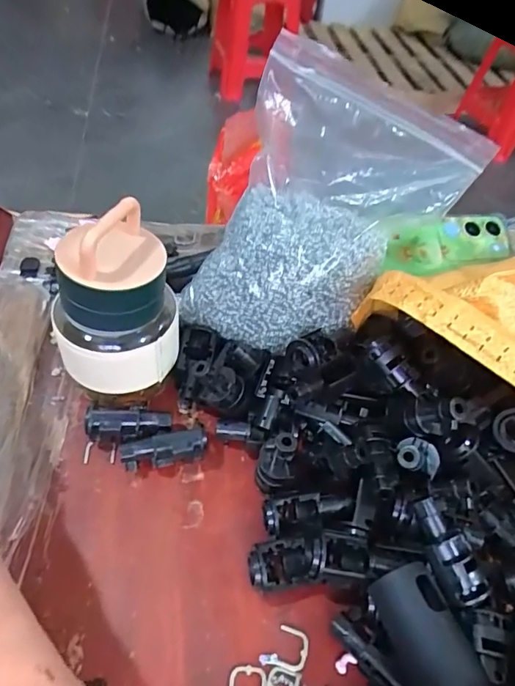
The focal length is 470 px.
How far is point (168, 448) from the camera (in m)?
0.292
